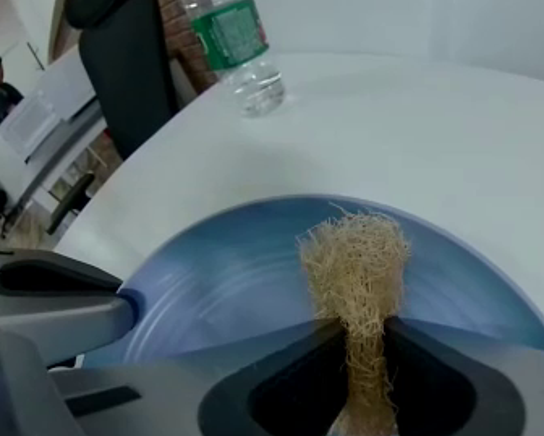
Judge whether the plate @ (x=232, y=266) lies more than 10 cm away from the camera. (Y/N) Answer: Y
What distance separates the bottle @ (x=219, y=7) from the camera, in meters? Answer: about 0.181 m
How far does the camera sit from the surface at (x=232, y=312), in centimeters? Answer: about 15.0 cm
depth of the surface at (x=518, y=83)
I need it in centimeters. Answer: about 14.1 cm
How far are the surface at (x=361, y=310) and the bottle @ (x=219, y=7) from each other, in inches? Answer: about 10.0 in
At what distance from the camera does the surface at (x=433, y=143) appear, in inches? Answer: about 6.0 in
